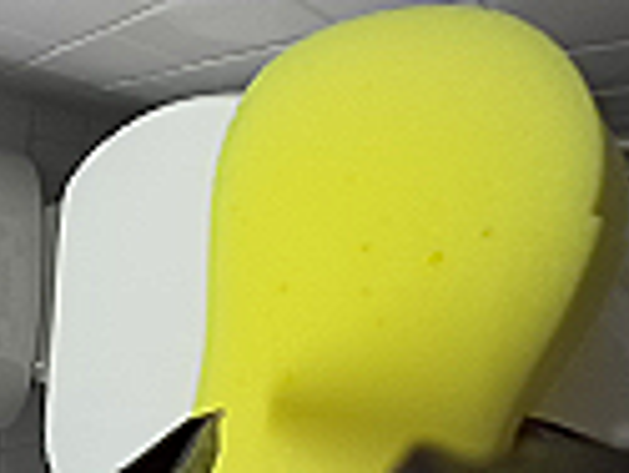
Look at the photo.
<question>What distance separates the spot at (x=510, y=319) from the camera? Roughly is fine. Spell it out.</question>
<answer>nine centimetres</answer>
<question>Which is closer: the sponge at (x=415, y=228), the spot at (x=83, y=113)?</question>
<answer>the sponge at (x=415, y=228)</answer>
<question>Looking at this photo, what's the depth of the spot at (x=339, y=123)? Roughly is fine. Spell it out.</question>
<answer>twelve centimetres</answer>
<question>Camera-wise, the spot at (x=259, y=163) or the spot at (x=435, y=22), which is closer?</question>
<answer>the spot at (x=435, y=22)</answer>
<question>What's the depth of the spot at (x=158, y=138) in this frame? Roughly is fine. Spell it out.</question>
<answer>thirty centimetres</answer>
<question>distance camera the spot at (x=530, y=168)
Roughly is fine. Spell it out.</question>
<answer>nine centimetres</answer>
